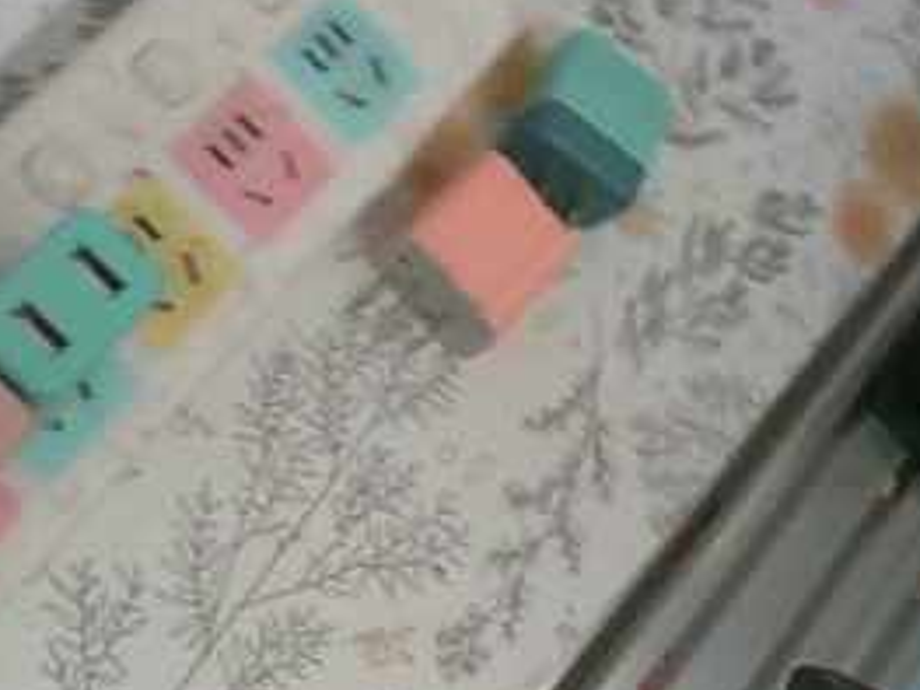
Q1. which one's actually smaller, the power strip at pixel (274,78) or the pink plug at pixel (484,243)?
A1. the pink plug

Q2. I need the pink plug at the power strip. Do I move it left or right in the picture?
A2. left

Q3. With the power strip as the fixed target, is the pink plug moved down or up in the image?
A3. up

